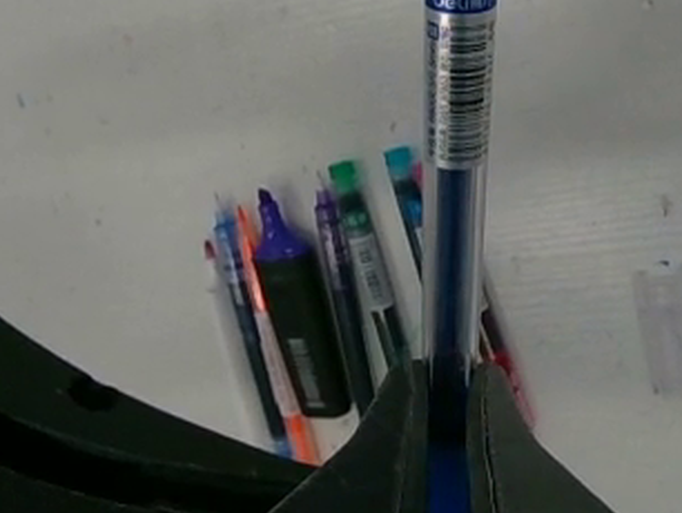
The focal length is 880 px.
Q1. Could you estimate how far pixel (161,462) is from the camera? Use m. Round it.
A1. 0.16

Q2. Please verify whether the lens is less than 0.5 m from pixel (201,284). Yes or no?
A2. yes

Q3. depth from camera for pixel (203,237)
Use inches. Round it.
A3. 15

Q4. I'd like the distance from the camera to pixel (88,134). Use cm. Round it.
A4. 40

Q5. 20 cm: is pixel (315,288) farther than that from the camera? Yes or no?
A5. yes

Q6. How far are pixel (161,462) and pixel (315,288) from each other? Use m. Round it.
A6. 0.20

